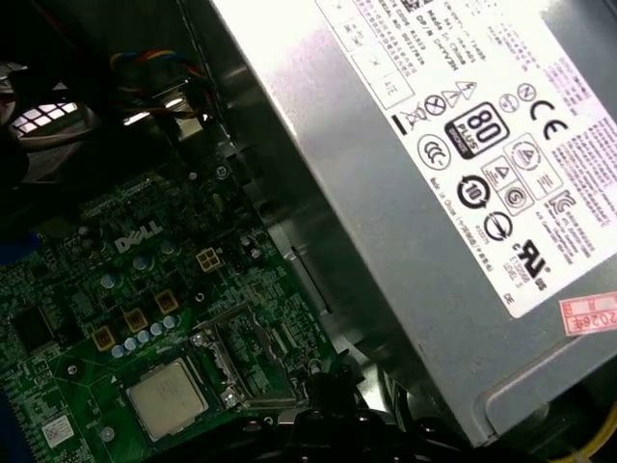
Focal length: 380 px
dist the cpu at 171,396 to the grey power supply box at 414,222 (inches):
6.8
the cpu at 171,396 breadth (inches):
1.3
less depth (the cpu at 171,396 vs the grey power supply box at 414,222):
grey power supply box
